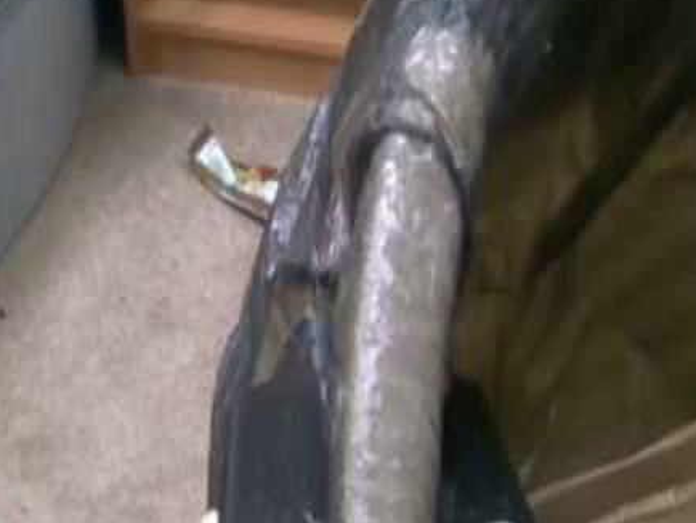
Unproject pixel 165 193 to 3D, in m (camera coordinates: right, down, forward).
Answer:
(-0.226, -0.062, 0.957)

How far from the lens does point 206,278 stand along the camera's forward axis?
85.8cm

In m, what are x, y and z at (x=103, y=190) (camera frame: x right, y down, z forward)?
(-0.301, -0.065, 0.947)

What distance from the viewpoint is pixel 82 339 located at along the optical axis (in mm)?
775

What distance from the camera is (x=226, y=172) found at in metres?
0.971

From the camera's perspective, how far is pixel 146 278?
33.36 inches

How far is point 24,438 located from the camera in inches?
26.77

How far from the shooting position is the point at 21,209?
86.9cm

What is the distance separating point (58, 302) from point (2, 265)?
3.19 inches

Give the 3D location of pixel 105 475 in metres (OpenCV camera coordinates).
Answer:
(-0.213, 0.140, 0.662)

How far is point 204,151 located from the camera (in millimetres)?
1002

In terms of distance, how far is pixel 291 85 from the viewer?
3.784ft

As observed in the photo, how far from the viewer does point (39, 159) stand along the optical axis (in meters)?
0.898

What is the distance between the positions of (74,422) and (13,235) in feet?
0.788
